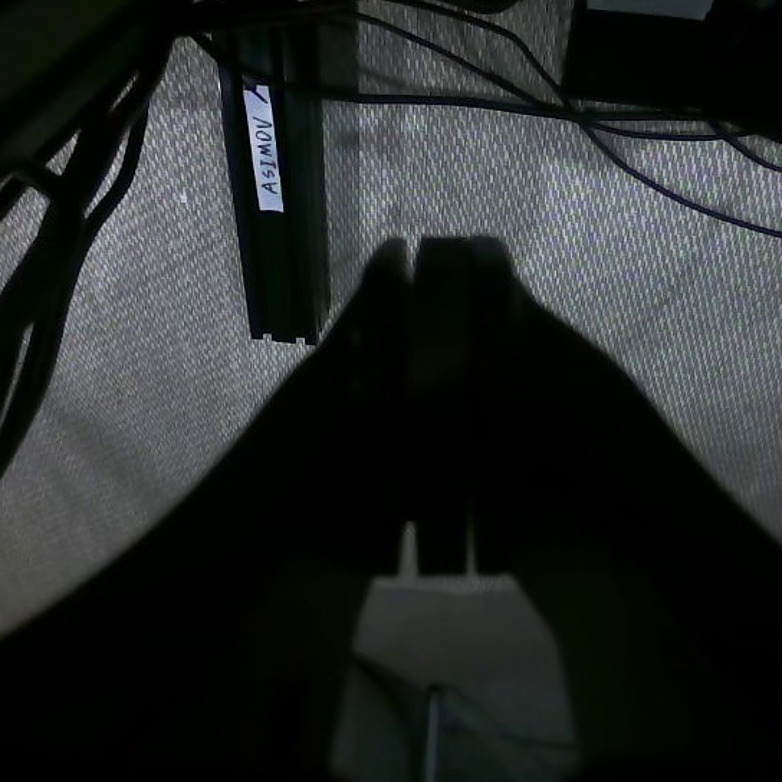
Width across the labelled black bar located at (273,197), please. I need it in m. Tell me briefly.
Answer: The estimated width of the labelled black bar located at (273,197) is 0.076 metres.
